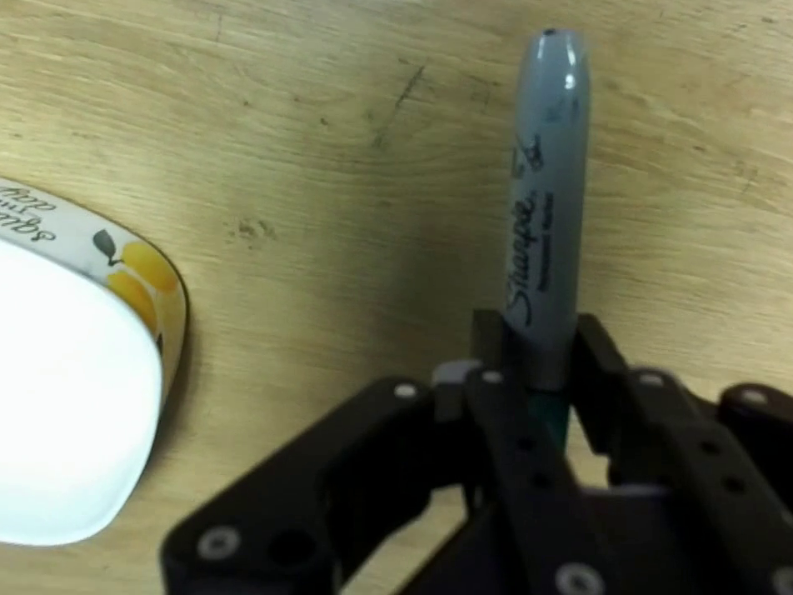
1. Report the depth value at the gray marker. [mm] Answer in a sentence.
Relative to the camera, the gray marker sits at a depth of 142mm.
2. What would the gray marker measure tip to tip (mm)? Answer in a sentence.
The object referred to as the gray marker is roughly 85mm long.
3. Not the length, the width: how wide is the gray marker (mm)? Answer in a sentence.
To fit around the gray marker, the fingers should spread 16mm.
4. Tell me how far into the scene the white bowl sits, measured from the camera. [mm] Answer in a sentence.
The camera depth at the white bowl is 337mm.
